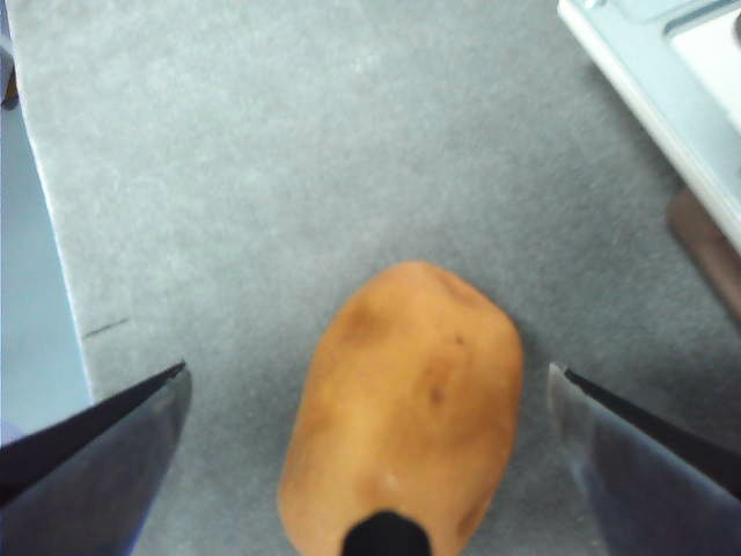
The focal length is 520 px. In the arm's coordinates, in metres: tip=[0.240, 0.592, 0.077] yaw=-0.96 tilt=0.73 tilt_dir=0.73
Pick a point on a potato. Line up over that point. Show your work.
Potato: pixel (405, 428)
Spot straight below the gripper: (379, 377)
Error right in the image ≈ 0.007 m
Error up in the image ≈ -0.012 m
Image right, in the arm's axes = (cos(yaw), sin(yaw)) = (cos(-0.96), sin(-0.96)) = (0.574, -0.819)
Image up, in the arm's axes = (-sin(yaw), cos(yaw)) = (0.819, 0.574)
Move = error right × image right + error up × image up = 0.007 × (0.574, -0.819) + (-0.012) × (0.819, 0.574) = (-0.006, -0.013) m
New position = tip + move = (0.240, 0.592) + (-0.006, -0.013) = (0.234, 0.579) m
Distance to move = √((-0.006)² + (-0.013)²) = 0.014 m
Lined up already (within 0.02 m)? 0.014 < 0.02, so yes
